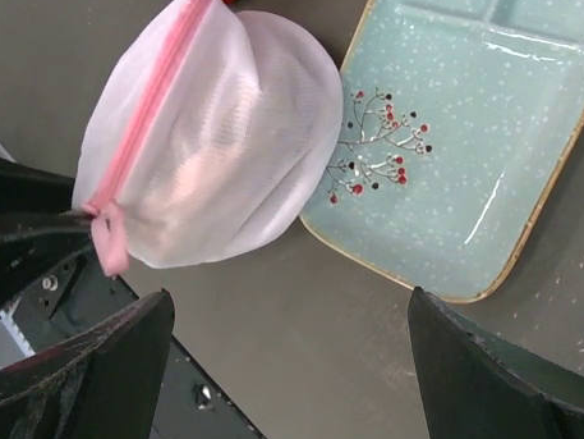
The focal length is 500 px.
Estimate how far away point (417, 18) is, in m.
0.296
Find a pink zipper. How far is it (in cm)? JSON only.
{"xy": [107, 223], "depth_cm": 23.8}
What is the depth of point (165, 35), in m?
0.231
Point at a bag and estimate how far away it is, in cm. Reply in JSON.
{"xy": [210, 142], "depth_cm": 23.5}
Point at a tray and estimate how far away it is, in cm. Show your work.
Pixel: (491, 33)
Endpoints: (360, 24), (581, 129)
Size in pixels = √((581 − 360)² + (129 − 24)²) = 245 px
True size ≈ 13.7 cm
Distance = focal length × true size / size in pixels = 500 × 13.7 / 245 = 28.0 cm
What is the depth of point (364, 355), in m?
0.314
